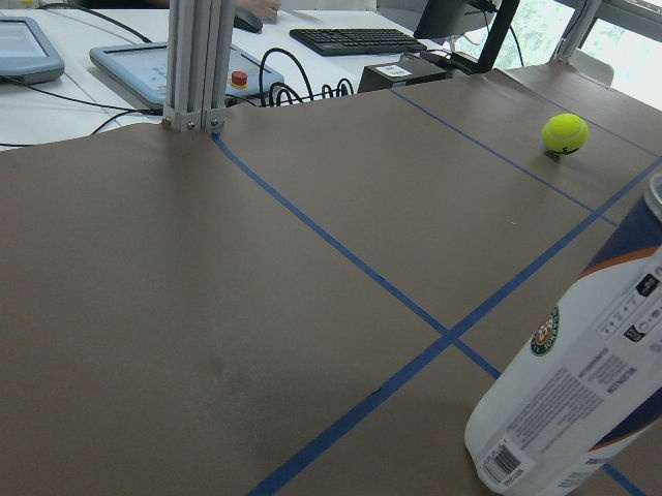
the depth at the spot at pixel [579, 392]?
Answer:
Its depth is about 0.241 m.
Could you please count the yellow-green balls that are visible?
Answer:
One
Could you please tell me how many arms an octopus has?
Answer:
Eight
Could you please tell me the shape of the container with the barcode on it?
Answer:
Cylindrical
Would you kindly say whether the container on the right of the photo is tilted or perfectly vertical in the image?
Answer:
Tilted
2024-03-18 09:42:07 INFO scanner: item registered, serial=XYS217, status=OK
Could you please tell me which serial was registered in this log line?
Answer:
XYS217
